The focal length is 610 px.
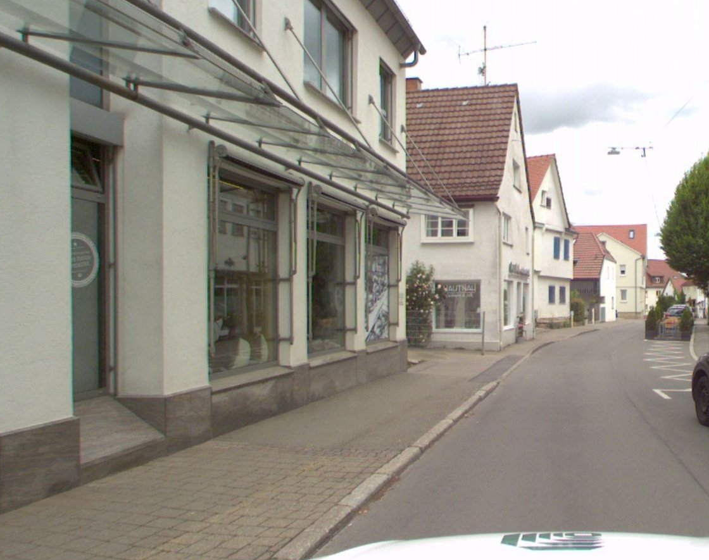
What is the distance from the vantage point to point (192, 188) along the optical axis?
7190 mm

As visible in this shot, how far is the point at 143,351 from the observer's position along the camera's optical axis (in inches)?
269

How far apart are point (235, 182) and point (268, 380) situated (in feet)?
8.00

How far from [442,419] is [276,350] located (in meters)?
2.52

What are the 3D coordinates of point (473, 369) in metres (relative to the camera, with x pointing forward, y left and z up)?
(14.78, -2.91, -2.15)

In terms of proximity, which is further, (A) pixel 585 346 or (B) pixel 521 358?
(A) pixel 585 346

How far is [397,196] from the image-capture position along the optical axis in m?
13.4

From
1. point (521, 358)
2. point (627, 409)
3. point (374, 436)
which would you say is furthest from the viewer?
point (521, 358)

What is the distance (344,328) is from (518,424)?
172 inches

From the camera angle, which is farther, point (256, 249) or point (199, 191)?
point (256, 249)

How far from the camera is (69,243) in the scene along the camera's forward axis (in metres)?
5.72

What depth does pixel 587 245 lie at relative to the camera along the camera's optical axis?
53007mm

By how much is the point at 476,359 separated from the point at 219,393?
11018mm

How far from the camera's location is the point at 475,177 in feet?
67.5

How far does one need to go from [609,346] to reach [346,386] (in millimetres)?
13398

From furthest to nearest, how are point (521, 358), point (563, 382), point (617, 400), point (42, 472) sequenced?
point (521, 358) → point (563, 382) → point (617, 400) → point (42, 472)

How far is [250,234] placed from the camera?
354 inches

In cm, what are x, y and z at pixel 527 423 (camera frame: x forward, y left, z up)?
(783, -228, -188)

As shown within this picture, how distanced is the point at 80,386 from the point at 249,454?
64.2 inches

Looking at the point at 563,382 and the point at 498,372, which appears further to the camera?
the point at 498,372

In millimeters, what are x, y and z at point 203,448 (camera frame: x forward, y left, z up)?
(6943, 1412, -1702)

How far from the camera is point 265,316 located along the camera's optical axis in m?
9.24

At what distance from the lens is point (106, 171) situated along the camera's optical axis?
6.91 meters
